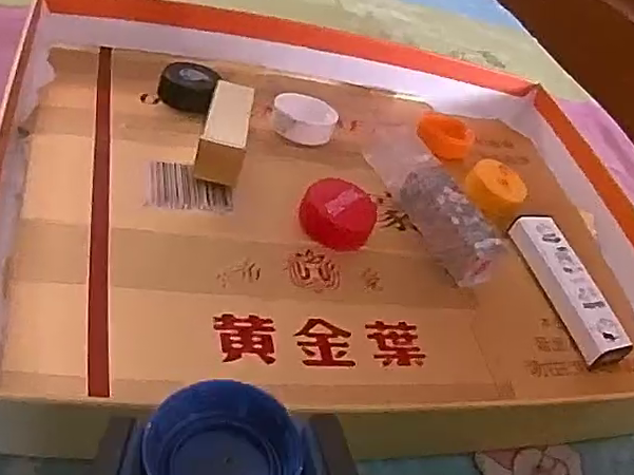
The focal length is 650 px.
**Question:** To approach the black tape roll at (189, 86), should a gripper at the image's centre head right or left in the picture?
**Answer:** left

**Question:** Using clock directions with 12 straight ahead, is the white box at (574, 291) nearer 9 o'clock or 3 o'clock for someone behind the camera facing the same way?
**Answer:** 3 o'clock

